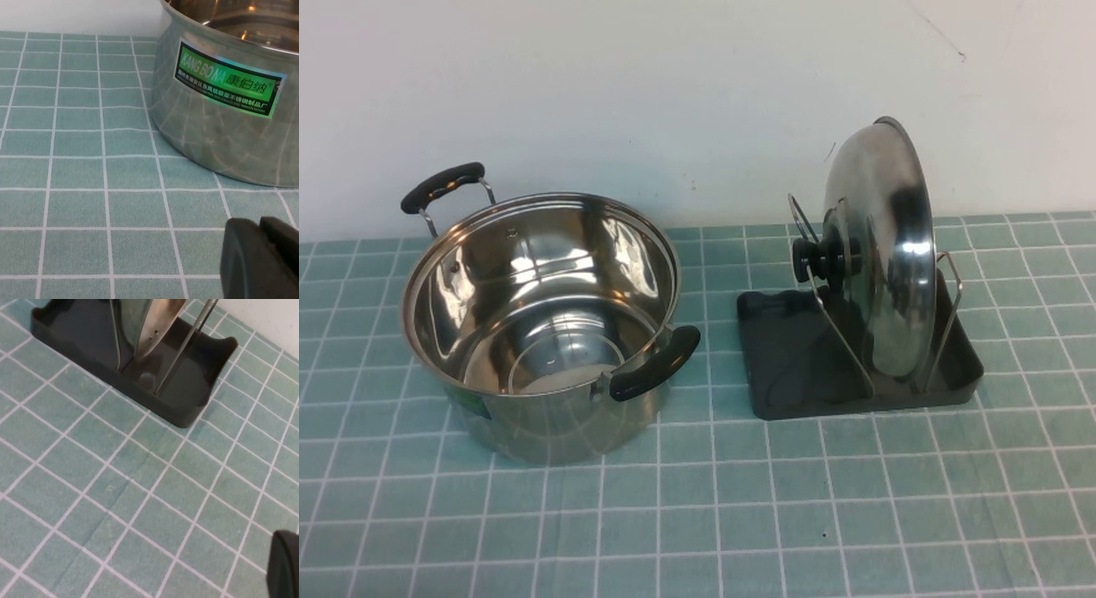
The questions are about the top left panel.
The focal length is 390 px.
The length of the green label at pixel (227, 85) is about 8 centimeters.
